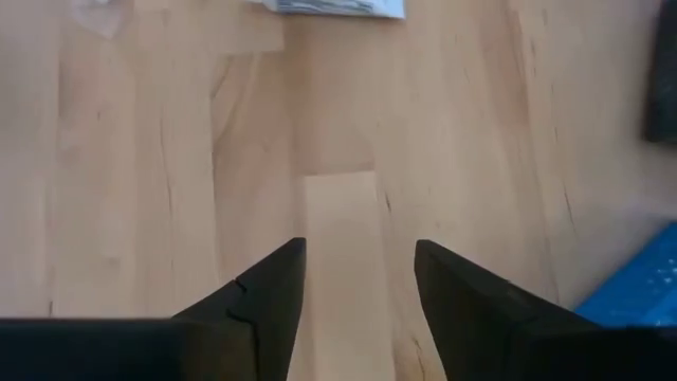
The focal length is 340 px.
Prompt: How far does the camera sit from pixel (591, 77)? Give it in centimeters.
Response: Roughly 20.0 centimeters from the viewpoint.

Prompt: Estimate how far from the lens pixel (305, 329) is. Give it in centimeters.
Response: Somewhere near 18.3 centimeters.

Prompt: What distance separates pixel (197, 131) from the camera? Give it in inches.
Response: Estimated at 7.8 inches.

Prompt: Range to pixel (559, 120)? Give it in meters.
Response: Approximately 0.197 meters.

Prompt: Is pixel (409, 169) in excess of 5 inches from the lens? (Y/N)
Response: Y

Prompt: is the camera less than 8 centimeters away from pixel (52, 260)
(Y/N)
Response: N

